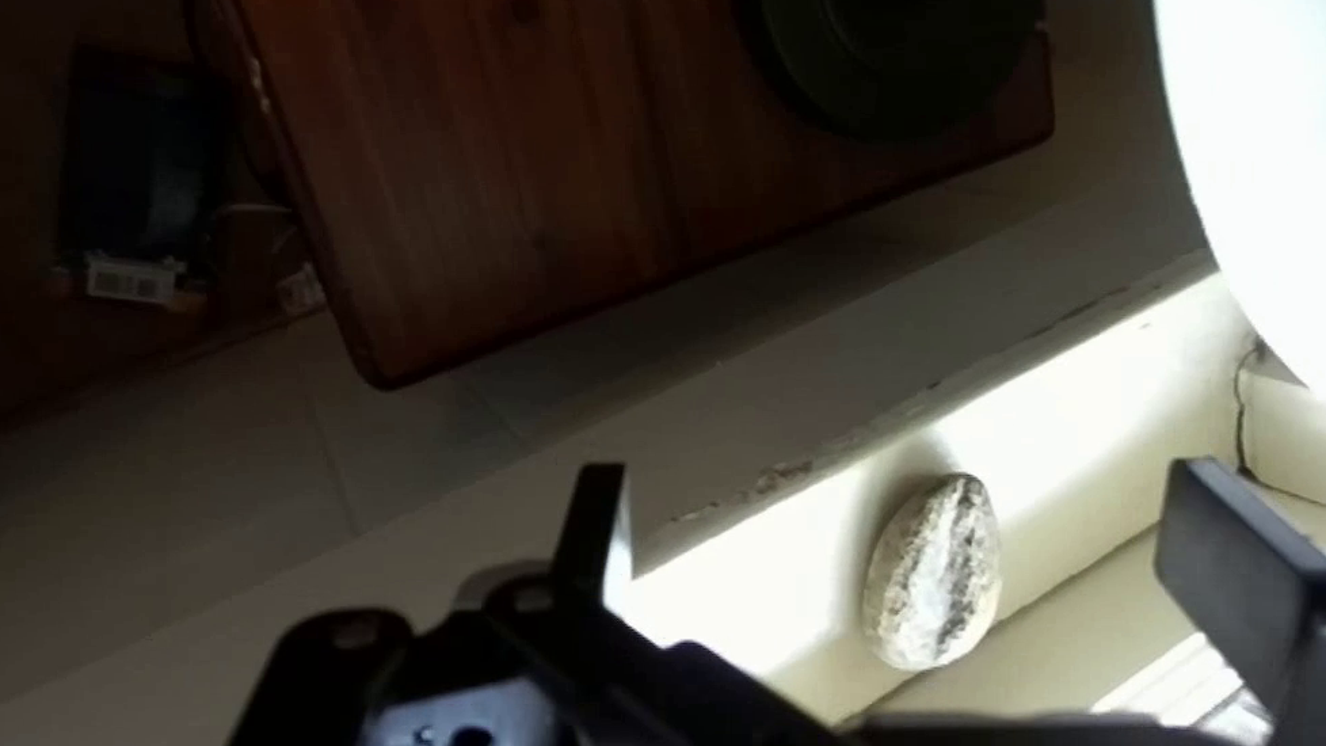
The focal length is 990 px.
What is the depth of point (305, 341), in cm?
77.5
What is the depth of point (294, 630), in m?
0.109
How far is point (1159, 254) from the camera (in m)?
0.356
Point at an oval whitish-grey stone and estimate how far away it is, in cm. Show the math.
Pixel: (933, 573)
Opposite edges: (865, 573), (1001, 573)
Apparent size = 1001 − 865 = 136 px
Real size ≈ 3.9 cm
Distance = focal length × real size ÷ apparent size = 990 × 3.9 ÷ 136 = 28.4 cm
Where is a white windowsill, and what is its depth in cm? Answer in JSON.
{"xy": [776, 585], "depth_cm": 28.1}
